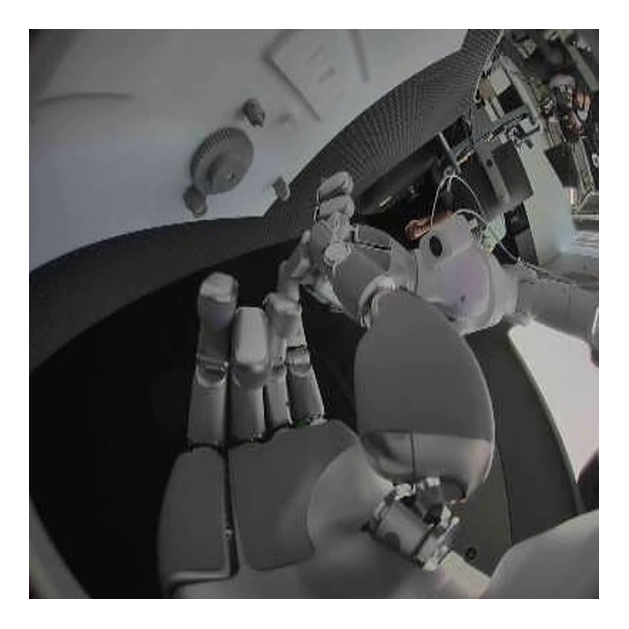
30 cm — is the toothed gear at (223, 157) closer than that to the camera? yes
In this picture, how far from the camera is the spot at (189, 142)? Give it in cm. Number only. 10.9
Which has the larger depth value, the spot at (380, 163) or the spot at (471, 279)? spot at (380, 163)
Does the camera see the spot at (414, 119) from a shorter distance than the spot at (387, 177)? yes
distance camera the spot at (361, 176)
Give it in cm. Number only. 46.4
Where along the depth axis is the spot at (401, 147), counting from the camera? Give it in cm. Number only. 41.5
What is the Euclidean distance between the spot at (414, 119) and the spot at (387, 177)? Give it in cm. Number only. 97.9
